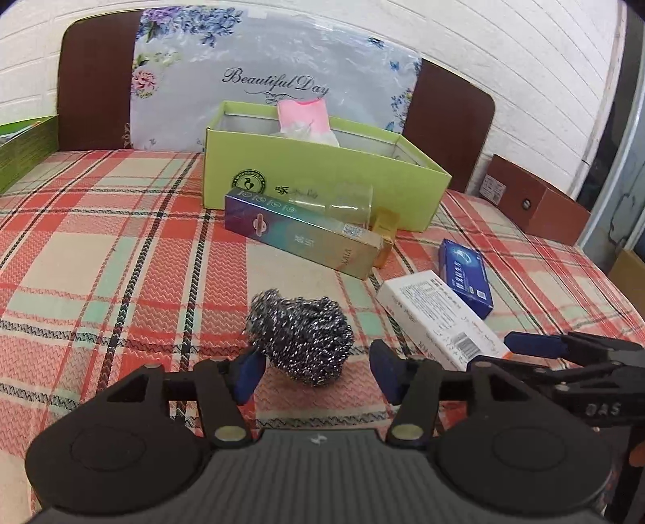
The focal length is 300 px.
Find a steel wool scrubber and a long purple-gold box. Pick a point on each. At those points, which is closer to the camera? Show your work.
Steel wool scrubber: at (300, 337), depth ≈ 14.1 cm
Long purple-gold box: at (298, 234), depth ≈ 25.9 cm
Compare the depths: 14.1 < 25.9
Closer: steel wool scrubber
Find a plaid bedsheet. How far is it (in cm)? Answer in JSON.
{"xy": [121, 262], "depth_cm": 20.9}
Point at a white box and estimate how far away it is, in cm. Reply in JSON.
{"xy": [440, 319], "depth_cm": 21.8}
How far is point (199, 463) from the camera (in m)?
0.049
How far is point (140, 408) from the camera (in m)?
0.062
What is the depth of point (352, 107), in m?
0.456
